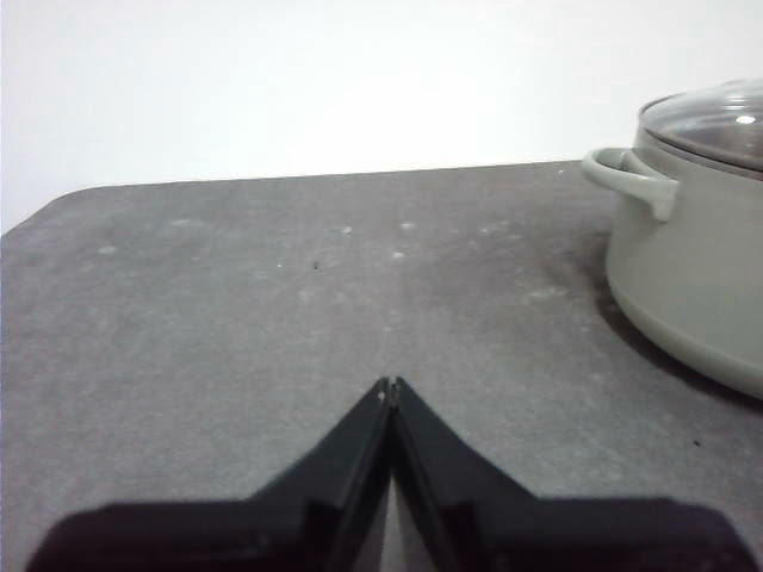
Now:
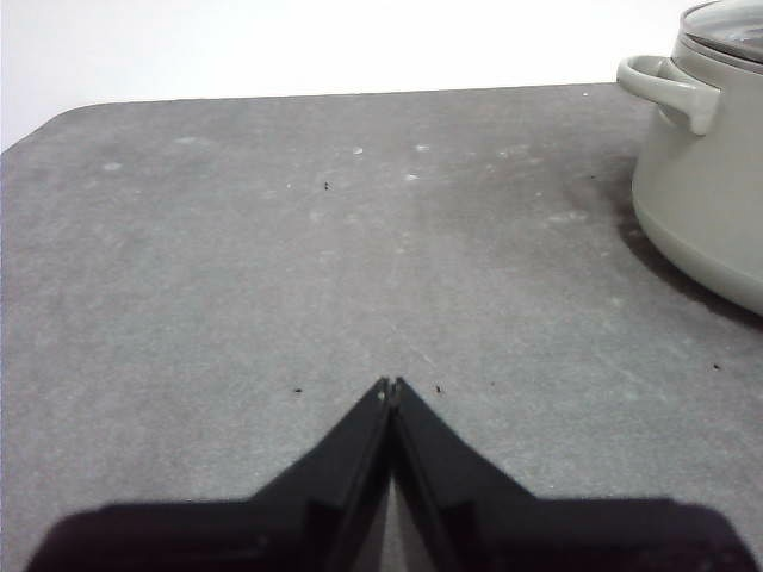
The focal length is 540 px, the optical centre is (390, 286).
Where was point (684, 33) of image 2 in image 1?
[642, 128]
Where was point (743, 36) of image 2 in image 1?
[696, 126]
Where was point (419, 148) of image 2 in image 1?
[405, 226]
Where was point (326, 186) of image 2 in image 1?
[315, 265]
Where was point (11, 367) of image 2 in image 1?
[3, 458]
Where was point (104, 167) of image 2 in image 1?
[100, 250]
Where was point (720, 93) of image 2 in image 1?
[678, 184]
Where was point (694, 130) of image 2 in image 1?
[657, 217]
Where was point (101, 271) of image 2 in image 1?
[95, 356]
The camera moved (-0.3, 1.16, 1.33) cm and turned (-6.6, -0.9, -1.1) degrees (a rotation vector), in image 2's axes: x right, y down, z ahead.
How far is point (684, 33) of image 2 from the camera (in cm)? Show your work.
Match in image 1: (642, 128)
Lens distortion: small
Corrected for the turn = (642, 128) rotated by (6.6, 0.9, 1.1) degrees = (667, 62)
Parallax in y = 62 - 33 = 29 px
Pixels from centre = 62 - 286 = -224 px
Depth = (focal length * move down - pixels from centre * move ahead) / parallax = (540 * 1.16 - (-224) * 1.33) / 29 = (626.4 - (-297.92)) / 29 = 924.32 / 29 = 31.9 cm
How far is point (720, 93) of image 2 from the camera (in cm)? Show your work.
Match in image 1: (678, 184)
Lens distortion: small
Corrected for the turn = (678, 184) rotated by (6.6, 0.9, 1.1) degrees = (700, 123)
Parallax in y = 123 - 93 = 30 px
Pixels from centre = 123 - 286 = -163 px
Depth = (focal length * move down - pixels from centre * move ahead) / parallax = (540 * 1.16 - (-163) * 1.33) / 30 = (626.4 - (-216.79)) / 30 = 843.19 / 30 = 28.1 cm
